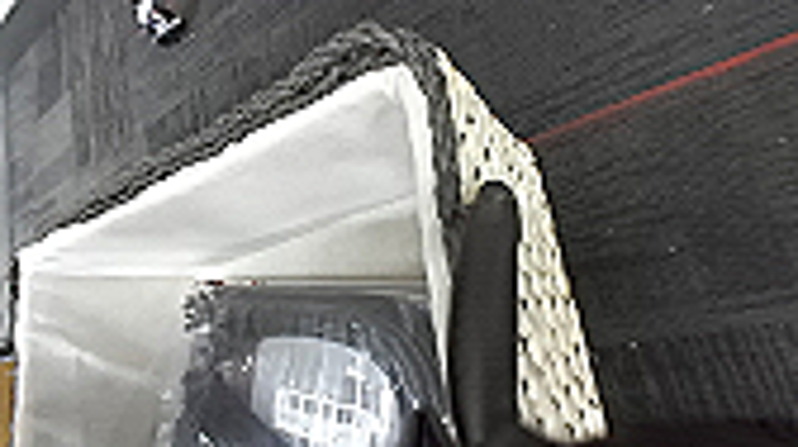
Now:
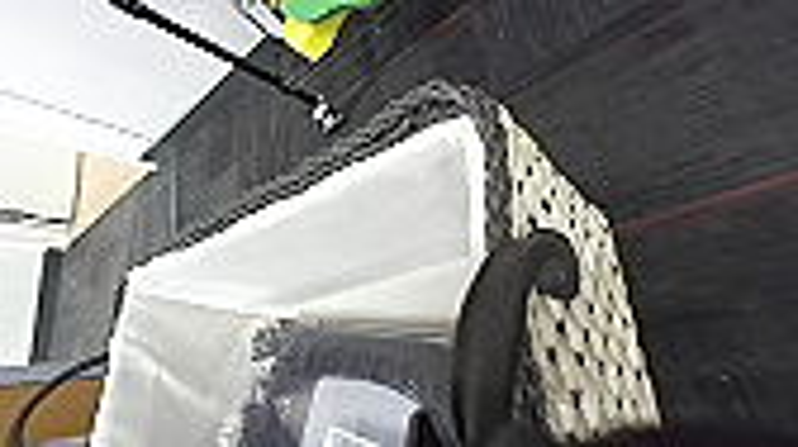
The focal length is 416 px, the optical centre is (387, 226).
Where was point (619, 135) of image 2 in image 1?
[514, 20]
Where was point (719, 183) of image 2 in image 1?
[638, 78]
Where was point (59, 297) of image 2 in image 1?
out of view
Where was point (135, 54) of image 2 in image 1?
out of view
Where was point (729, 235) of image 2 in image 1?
[648, 151]
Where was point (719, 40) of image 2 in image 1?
out of view
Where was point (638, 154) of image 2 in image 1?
[537, 45]
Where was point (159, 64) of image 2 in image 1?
out of view
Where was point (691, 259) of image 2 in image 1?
[599, 187]
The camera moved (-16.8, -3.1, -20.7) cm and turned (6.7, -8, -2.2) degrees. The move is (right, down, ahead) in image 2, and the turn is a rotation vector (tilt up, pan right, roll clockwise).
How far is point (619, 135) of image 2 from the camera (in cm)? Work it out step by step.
Same point in image 1: (514, 20)
Lens distortion: small
With the camera's turn undone = (514, 20) rotated by (-6.7, 8, 2.2) degrees = (580, 74)
Parallax in y = 74 - 135 = -61 px
Pixels from centre = 74 - 226 = -152 px
Depth = (focal length * move down - pixels from centre * move ahead) / parallax = (416 * (-3.1) - (-152) * (-20.7)) / (-61) = (-1289.6 - 3146.4) / (-61) = -4436 / (-61) = 72.7 cm
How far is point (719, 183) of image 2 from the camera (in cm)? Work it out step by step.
Same point in image 1: (638, 78)
Lens distortion: small
With the camera's turn undone = (638, 78) rotated by (-6.7, 8, 2.2) degrees = (719, 130)
Parallax in y = 130 - 183 = -53 px
Pixels from centre = 130 - 226 = -96 px
Depth = (focal length * move down - pixels from centre * move ahead) / parallax = (416 * (-3.1) - (-96) * (-20.7)) / (-53) = (-1289.6 - 1987.2) / (-53) = -3276.8 / (-53) = 61.8 cm
